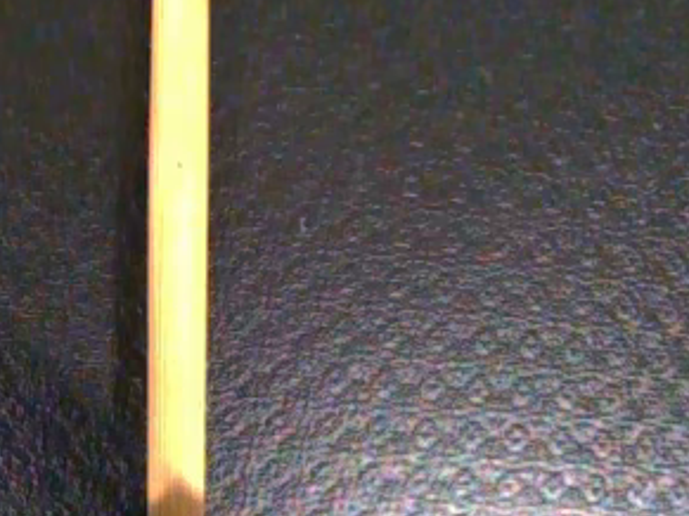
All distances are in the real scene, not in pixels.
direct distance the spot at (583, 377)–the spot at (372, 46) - 5.3 cm.
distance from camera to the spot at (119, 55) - 9.0 cm.
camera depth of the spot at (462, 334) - 10.6 cm.
